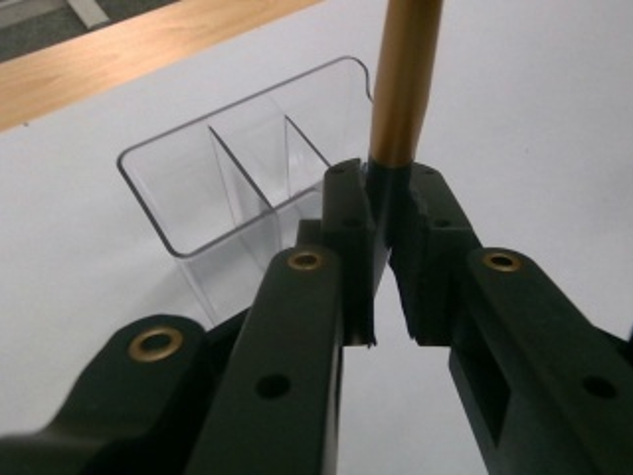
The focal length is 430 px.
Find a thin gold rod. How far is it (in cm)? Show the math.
Location: (404, 82)
Edge pixels: (378, 78), (427, 86)
Size in pixels = sqrt((427 - 378)^2 + (86 - 78)^2) = 50 px
Physical size: about 1.0 cm
Distance = focal length * physical size / size in pixels = 430 * 1.0 / 50 = 8.6 cm
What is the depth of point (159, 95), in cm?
32.9
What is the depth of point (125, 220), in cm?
27.7
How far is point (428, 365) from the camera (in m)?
0.251
